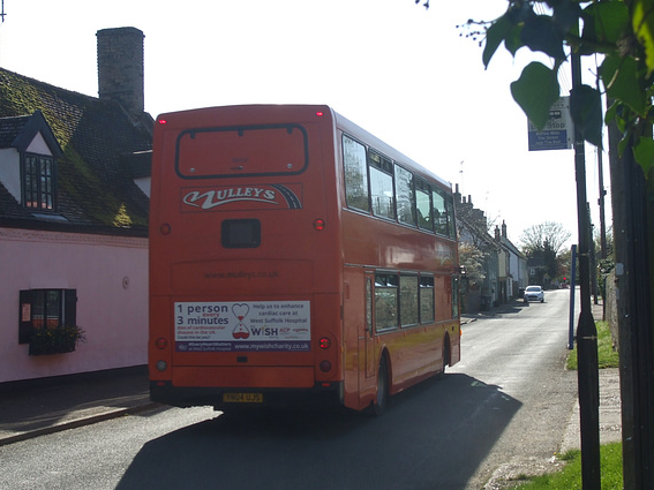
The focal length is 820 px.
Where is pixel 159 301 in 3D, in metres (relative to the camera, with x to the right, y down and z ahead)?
(-2.26, 0.76, 11.14)

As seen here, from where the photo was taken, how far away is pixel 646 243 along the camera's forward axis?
579cm

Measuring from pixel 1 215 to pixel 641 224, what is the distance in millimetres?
14234

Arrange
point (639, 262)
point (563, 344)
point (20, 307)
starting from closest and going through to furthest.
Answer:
point (639, 262), point (20, 307), point (563, 344)

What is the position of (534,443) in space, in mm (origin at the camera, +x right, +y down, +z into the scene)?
(2689, 2569, 10610)

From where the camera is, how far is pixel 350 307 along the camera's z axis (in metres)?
11.1

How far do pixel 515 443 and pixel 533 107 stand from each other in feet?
30.2

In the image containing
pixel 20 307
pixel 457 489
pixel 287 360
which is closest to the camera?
pixel 457 489

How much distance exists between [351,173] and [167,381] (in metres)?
3.77

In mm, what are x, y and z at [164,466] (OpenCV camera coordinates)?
(-1828, 2489, 9270)

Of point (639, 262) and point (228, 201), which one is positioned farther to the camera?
point (228, 201)

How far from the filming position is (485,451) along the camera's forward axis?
33.1ft

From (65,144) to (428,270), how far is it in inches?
458

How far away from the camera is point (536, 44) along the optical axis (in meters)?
2.08

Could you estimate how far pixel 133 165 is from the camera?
80.9ft

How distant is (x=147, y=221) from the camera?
22371mm

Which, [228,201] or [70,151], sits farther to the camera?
[70,151]

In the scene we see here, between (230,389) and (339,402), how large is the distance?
4.82 feet

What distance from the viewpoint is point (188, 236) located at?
11.1m

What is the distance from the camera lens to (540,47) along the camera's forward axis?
2.08 metres

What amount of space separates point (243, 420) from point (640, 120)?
10718mm

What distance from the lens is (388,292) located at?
519 inches

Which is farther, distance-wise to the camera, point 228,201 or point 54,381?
point 54,381
